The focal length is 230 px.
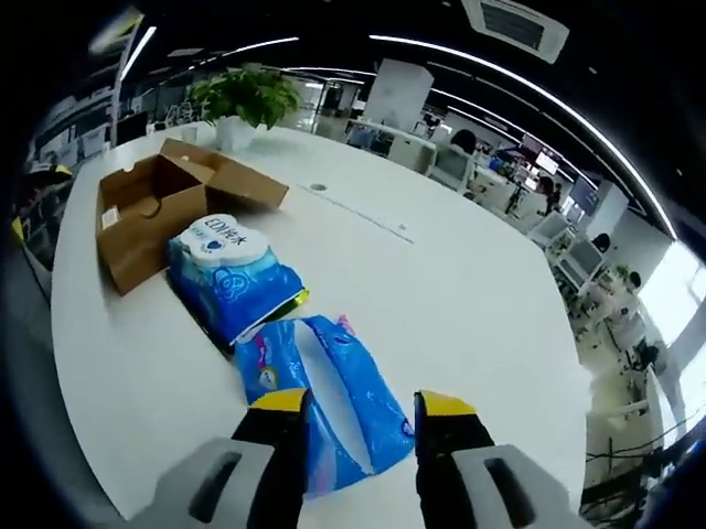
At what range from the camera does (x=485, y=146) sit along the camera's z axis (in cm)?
467.8

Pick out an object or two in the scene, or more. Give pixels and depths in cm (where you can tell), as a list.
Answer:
- soft blue plastic pack [331,395]
- round white table [474,298]: 35.5 cm

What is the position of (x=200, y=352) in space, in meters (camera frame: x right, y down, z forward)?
(-0.154, 0.064, 0.173)

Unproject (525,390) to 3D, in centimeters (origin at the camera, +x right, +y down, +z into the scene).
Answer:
(22.1, 14.6, 23.8)

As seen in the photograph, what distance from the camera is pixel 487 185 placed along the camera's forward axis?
7.990 ft

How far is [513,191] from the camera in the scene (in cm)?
230.1

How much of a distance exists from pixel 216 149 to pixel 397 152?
9.045 ft

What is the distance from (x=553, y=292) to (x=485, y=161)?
531.9 cm

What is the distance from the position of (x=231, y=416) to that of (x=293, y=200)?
15.37 inches

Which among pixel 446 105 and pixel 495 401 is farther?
pixel 446 105

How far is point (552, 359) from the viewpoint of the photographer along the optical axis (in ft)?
0.97

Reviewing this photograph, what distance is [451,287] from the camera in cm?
35.6

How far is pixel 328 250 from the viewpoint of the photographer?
0.33m

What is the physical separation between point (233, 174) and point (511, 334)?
0.47m

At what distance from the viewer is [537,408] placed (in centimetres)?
21.8

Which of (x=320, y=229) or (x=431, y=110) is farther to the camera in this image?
(x=431, y=110)

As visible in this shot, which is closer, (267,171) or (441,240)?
(441,240)

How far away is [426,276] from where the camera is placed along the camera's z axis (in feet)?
1.17
